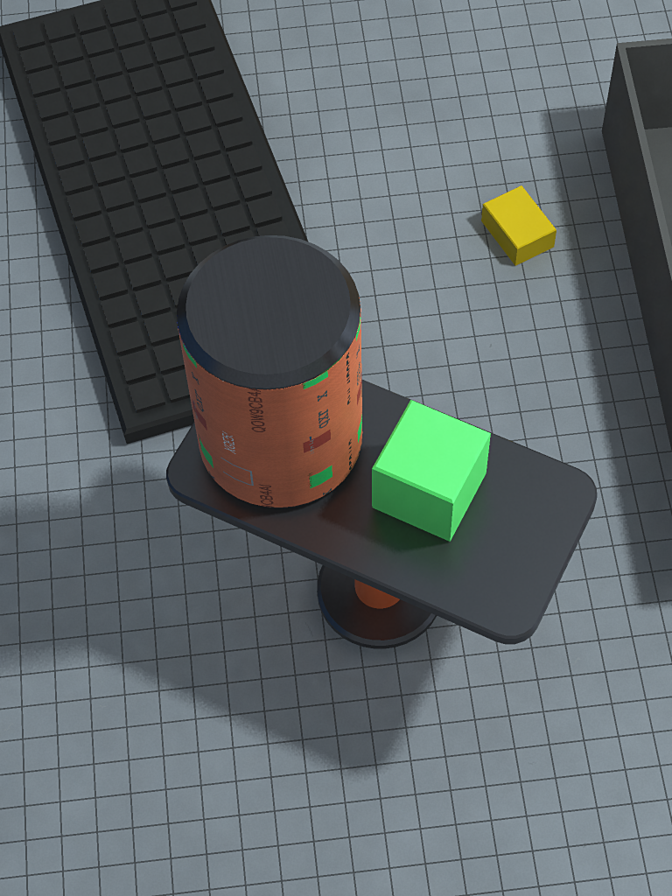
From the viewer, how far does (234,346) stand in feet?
2.29

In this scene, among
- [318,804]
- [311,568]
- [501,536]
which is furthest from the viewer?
[311,568]

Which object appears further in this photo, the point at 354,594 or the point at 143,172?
the point at 143,172

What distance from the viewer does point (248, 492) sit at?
77.4 centimetres

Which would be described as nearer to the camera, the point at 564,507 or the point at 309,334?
the point at 309,334

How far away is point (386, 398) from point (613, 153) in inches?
10.97

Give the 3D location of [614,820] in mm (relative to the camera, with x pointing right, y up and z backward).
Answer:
(132, -176, -835)

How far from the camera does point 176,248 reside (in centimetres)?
98.4

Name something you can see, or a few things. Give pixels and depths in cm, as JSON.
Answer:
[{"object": "can", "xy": [274, 368], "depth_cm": 69.3}, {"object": "cube", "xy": [430, 470], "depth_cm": 75.1}]

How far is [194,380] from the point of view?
28.32 inches

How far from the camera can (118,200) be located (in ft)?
3.28

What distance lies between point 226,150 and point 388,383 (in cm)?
17.5

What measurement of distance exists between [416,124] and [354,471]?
32.2 centimetres

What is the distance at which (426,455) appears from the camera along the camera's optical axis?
2.476ft

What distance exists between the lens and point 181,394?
935mm

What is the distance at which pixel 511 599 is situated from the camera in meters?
0.76

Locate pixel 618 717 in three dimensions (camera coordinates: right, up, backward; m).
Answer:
(0.137, -0.131, -0.860)

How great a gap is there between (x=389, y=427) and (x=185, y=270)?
0.716ft
